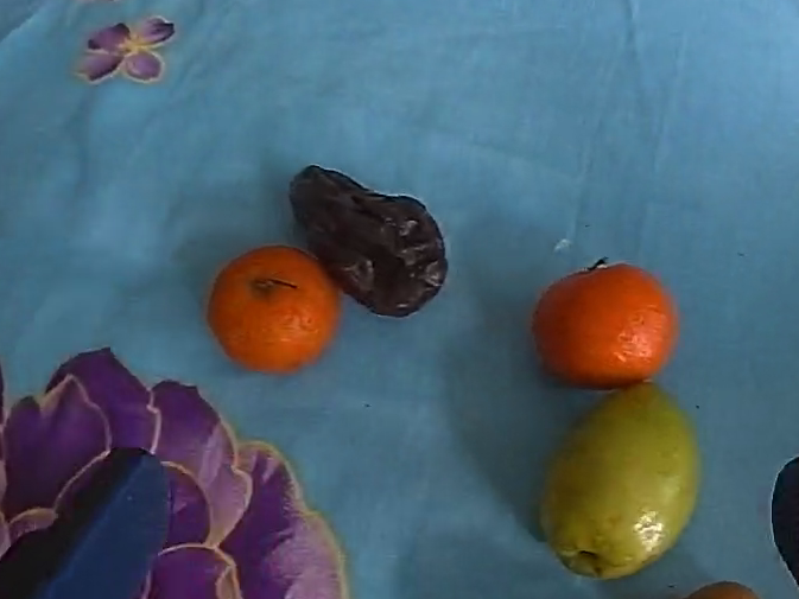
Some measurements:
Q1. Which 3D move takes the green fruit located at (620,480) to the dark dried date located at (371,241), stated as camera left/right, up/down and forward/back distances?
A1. left: 61 millimetres, then up: 55 millimetres, then forward: 37 millimetres

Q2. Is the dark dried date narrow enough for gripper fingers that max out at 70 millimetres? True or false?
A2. true

